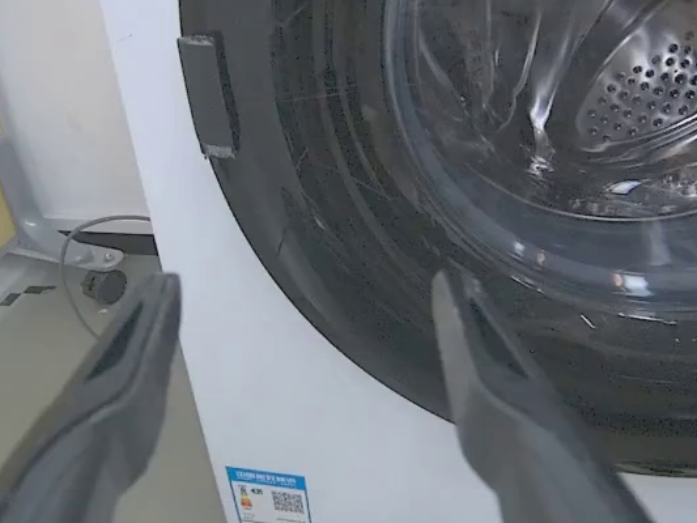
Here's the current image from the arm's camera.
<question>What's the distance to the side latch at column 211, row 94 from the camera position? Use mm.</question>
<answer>308</answer>
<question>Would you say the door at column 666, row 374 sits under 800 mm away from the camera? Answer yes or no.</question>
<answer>yes</answer>
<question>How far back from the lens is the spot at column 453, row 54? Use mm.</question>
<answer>347</answer>
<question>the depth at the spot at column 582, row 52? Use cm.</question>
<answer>35.0</answer>
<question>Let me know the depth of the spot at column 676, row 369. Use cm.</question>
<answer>36.3</answer>
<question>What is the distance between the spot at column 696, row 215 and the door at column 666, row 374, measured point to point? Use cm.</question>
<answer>9.5</answer>
